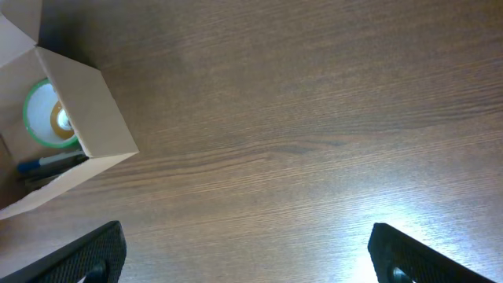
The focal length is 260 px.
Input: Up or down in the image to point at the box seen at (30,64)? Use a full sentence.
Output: Aiming the end effector at the box requires, in the camera image, a move up.
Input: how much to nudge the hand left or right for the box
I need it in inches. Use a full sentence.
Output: The lateral move that lines the hand up with the box is 10.2 inches left.
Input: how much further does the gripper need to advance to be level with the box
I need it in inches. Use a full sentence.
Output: To be level with the box, the gripper must still advance 9.2 inches.
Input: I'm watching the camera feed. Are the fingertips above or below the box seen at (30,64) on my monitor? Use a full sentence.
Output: In the picture, the fingertips are below the box seen at (30,64).
